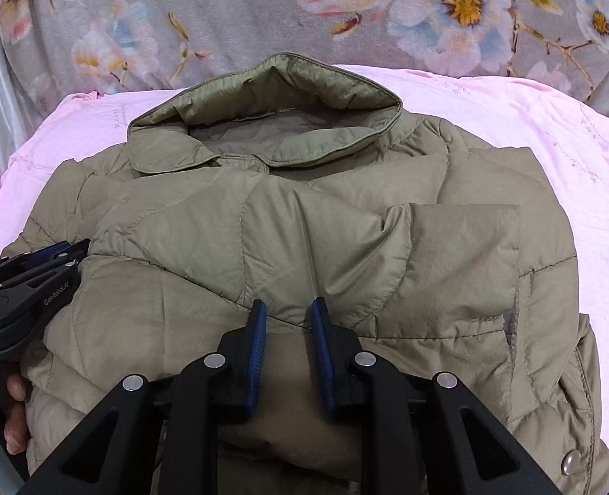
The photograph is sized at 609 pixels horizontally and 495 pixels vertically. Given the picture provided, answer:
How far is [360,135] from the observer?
0.17 meters

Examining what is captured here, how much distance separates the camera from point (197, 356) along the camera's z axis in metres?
0.08

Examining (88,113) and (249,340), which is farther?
(88,113)

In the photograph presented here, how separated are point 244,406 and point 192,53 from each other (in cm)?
53.5

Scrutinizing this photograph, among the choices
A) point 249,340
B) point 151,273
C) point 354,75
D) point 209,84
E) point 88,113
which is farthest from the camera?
point 88,113

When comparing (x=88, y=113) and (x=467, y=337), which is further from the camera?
(x=88, y=113)

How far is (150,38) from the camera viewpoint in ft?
1.08

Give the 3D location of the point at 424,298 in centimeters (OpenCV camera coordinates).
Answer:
(4.7, 2.0, 9.7)

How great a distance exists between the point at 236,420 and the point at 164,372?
33mm

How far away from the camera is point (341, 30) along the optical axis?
0.32 metres

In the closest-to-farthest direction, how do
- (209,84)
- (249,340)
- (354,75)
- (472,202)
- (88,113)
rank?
1. (249,340)
2. (472,202)
3. (354,75)
4. (209,84)
5. (88,113)

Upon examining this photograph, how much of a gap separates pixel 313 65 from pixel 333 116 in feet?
0.18

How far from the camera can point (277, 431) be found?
0.07 metres

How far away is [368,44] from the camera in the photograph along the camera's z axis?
336mm

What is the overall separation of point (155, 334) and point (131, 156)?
0.673ft

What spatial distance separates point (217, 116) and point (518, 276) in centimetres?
28.2

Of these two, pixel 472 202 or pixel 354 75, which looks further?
pixel 354 75

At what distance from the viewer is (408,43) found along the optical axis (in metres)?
0.32

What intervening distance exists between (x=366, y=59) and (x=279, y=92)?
250 millimetres

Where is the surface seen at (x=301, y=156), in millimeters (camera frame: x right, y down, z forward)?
(-2, -64, 183)

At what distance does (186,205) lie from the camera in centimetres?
13.0

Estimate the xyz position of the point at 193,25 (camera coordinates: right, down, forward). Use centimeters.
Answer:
(-18.3, -38.2, 31.5)

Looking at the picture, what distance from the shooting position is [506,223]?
95 millimetres
